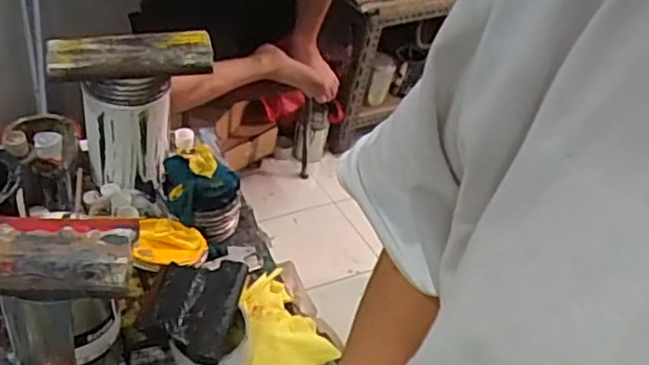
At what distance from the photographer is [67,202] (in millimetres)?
768

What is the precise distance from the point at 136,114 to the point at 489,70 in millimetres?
584

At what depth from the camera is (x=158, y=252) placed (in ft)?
2.343

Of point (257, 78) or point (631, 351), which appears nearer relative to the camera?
point (631, 351)

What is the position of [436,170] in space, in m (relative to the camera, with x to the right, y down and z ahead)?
(0.050, -0.005, 0.324)

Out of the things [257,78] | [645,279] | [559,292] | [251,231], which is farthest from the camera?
[257,78]

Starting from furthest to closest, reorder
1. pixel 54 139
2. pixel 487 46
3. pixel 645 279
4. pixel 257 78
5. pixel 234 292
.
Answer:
1. pixel 257 78
2. pixel 54 139
3. pixel 234 292
4. pixel 487 46
5. pixel 645 279

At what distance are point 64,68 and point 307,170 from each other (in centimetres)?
164.7

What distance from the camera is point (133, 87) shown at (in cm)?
76.2

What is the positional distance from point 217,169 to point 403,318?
39.9cm

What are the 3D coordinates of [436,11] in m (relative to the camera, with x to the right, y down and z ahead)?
(0.352, -0.562, 2.321)

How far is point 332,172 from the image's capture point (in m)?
2.382

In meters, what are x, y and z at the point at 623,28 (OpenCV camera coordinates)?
(0.093, -0.048, 0.235)

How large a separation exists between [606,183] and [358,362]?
0.258 m

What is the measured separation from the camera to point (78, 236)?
0.540 metres

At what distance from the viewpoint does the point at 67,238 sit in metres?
0.536

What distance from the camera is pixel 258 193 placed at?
7.010 feet

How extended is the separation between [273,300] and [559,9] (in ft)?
1.734

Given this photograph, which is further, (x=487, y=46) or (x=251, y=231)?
(x=251, y=231)

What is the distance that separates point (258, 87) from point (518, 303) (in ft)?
5.562

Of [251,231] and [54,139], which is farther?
[251,231]

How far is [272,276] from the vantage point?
0.756 m

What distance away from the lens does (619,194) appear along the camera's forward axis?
22.8cm
